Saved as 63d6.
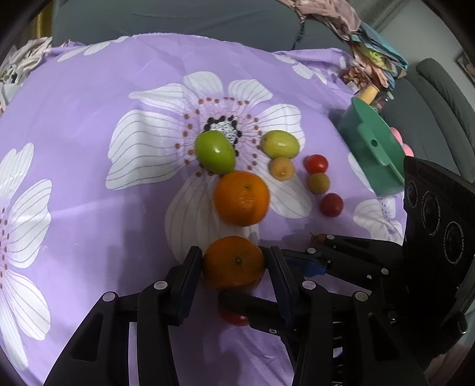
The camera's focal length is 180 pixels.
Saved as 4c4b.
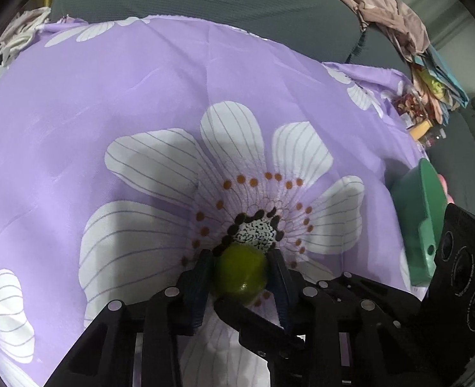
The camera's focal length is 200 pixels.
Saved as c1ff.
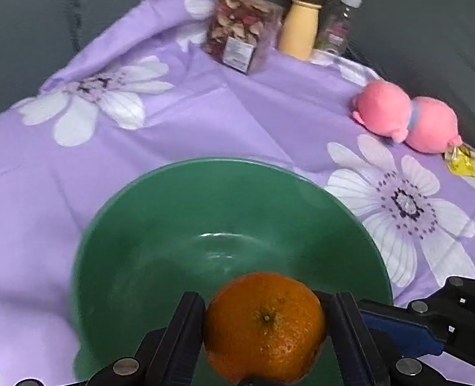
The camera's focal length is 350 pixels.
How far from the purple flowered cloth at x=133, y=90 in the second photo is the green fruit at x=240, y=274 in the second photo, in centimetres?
about 17.9 cm
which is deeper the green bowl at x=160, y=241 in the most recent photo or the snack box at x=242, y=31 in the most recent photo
the snack box
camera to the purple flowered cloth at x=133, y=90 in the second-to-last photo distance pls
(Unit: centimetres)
about 14.7 cm
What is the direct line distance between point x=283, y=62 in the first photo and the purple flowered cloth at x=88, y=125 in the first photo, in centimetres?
about 47.5 cm
